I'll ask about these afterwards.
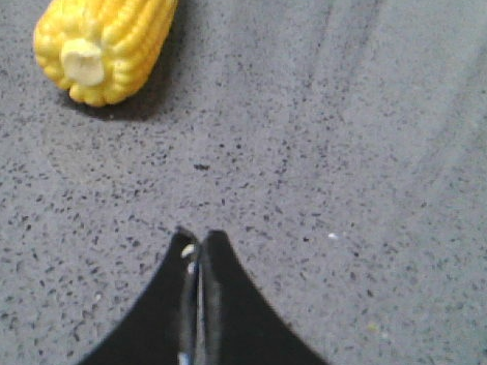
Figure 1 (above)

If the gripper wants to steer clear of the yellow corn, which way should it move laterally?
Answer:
Right.
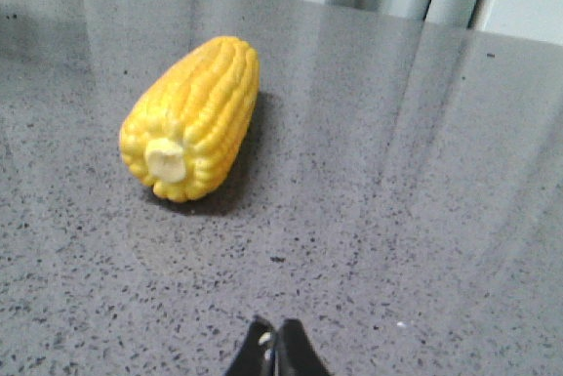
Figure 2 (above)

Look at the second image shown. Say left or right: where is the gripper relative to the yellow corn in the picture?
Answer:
Right.
